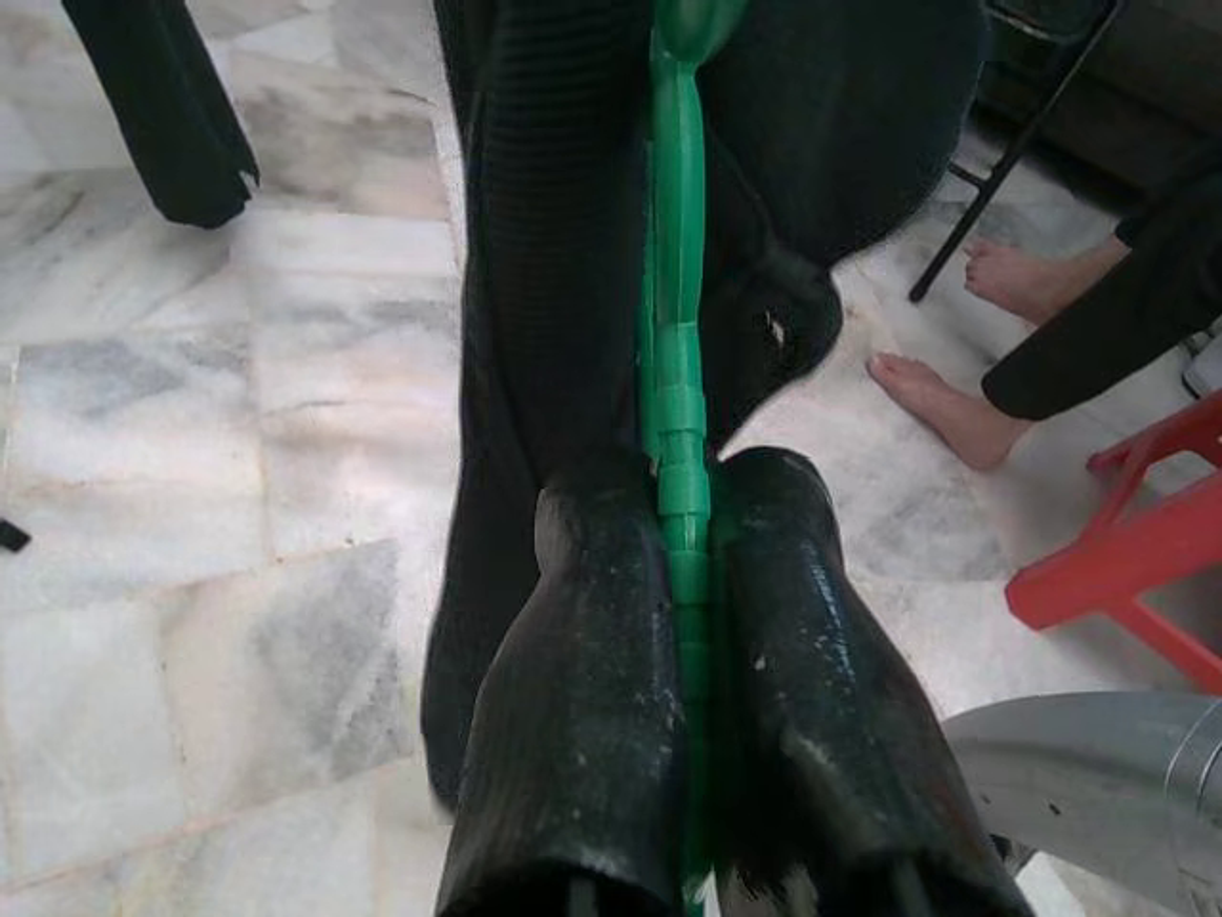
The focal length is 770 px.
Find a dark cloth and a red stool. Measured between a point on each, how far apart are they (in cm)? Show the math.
Dark cloth: at (184, 138), depth ≈ 85.3 cm
Red stool: at (1127, 554), depth ≈ 83.2 cm
Gap across the image ≈ 114.7 cm
Depth gap = 85.3 - 83.2 = 2.1 cm
Straight-line distance = √(gap across the image² + depth gap²) = √(114.7² + 2.1²) = 114.7 cm
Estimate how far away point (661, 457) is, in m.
0.083
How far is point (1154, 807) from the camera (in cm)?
31.1
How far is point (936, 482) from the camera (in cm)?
103.6
